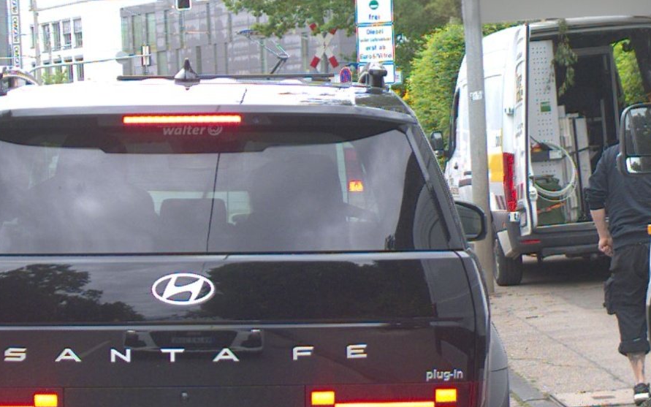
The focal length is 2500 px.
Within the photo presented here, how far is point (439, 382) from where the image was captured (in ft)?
22.1

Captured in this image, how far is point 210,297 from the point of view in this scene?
6536mm

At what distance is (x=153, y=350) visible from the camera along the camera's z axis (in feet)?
21.4

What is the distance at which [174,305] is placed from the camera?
21.3ft

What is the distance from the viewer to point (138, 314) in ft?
21.8

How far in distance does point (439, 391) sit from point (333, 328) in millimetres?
340

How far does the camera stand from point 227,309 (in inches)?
257

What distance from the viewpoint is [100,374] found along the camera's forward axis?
6663mm

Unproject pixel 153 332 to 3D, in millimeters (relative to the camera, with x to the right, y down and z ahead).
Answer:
(-445, 330, 6446)

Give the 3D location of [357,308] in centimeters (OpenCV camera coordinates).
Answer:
(8, 28, 664)

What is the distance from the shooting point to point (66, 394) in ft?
21.6

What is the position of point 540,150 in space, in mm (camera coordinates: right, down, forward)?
(2036, -497, 23775)

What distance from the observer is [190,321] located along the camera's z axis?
684cm
